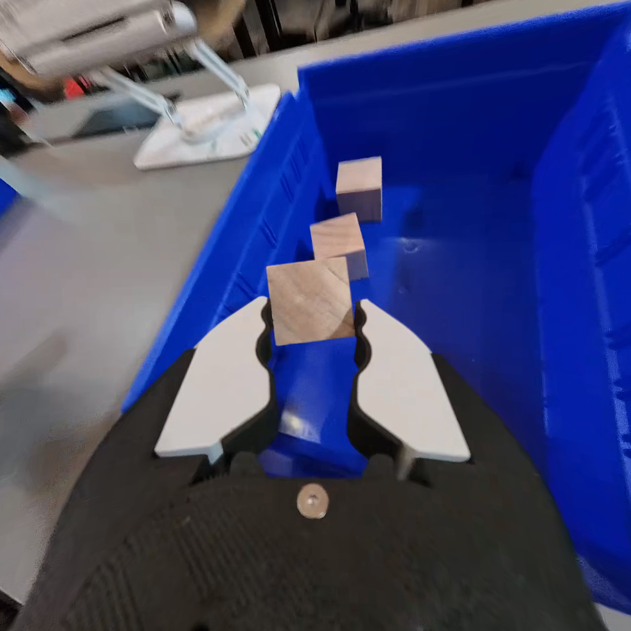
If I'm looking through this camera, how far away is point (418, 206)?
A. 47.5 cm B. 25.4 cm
B
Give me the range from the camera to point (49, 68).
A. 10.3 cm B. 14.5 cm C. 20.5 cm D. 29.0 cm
D
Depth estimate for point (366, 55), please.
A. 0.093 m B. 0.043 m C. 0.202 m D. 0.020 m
C
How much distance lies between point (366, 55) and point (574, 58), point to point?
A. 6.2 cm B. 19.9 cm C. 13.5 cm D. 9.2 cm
C
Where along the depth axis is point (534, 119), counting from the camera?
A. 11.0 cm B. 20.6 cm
B
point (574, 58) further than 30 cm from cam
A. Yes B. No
B
